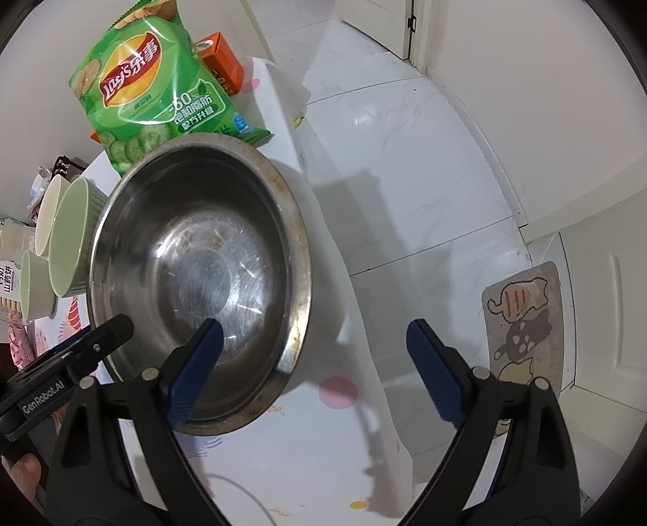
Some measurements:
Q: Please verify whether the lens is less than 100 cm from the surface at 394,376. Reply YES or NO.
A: YES
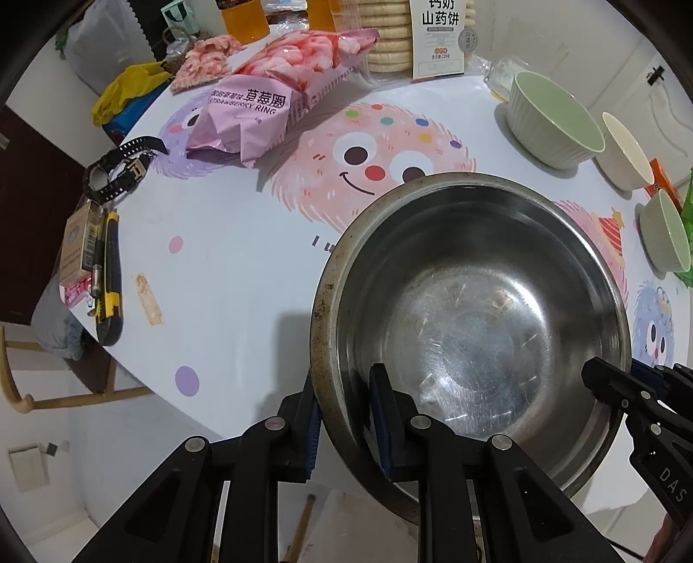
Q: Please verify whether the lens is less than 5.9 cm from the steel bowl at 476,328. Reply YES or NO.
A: NO
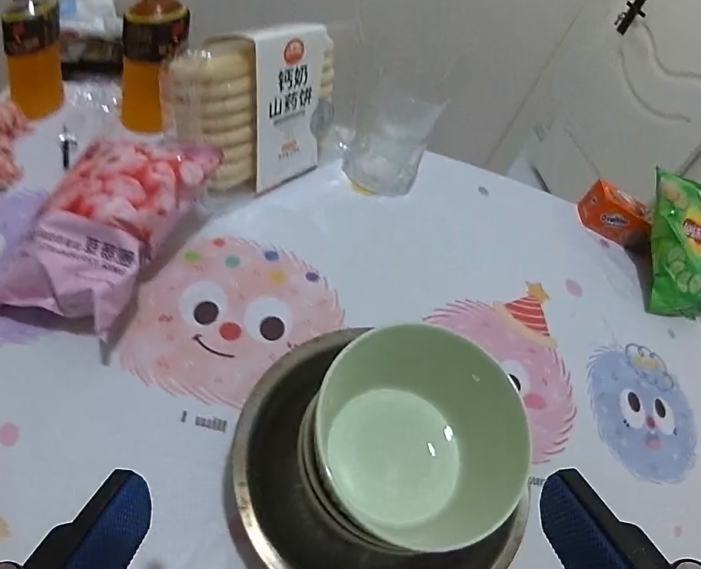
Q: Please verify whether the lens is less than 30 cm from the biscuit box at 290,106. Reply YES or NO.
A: NO
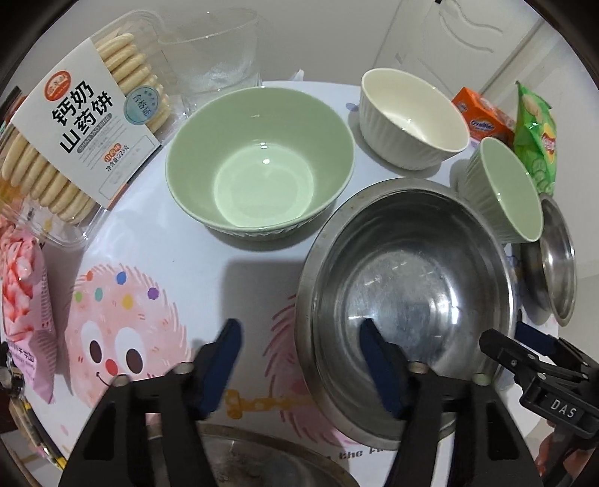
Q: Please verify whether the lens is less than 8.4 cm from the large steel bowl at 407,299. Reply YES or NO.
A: NO
